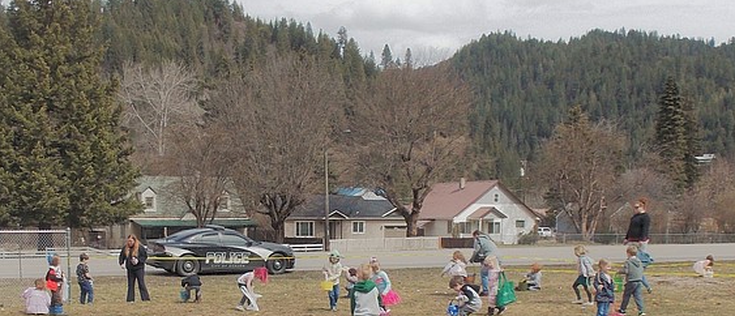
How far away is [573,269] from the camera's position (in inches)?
1302

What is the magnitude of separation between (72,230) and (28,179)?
4610mm

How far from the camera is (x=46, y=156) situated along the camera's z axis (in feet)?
154

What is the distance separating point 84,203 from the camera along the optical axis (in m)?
48.1

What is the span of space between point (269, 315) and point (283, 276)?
35.4ft

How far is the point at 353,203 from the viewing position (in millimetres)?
77521

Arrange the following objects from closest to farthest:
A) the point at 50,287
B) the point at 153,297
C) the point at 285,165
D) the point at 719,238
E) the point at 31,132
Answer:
the point at 50,287 < the point at 153,297 < the point at 31,132 < the point at 285,165 < the point at 719,238

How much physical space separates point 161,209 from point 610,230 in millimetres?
39594

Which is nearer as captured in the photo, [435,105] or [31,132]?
[31,132]

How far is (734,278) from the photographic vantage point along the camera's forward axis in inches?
1142

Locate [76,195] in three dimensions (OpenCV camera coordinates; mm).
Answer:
(-15989, 2060, 47807)

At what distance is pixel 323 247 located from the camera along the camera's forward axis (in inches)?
2271

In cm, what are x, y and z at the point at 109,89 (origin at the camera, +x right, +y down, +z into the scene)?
(-1473, -388, 4939)

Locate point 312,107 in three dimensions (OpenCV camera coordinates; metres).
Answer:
(-3.78, -3.44, 60.29)

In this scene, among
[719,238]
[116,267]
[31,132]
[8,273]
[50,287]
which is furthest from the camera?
[719,238]

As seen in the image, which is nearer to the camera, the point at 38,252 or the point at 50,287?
the point at 50,287

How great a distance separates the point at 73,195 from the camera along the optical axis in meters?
47.7

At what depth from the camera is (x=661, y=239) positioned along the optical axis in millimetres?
71705

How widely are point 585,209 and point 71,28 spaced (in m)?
44.4

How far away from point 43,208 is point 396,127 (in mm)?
24925

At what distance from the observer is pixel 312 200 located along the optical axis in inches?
2981

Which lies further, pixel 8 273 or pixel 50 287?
pixel 8 273

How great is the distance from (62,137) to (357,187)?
1202 inches
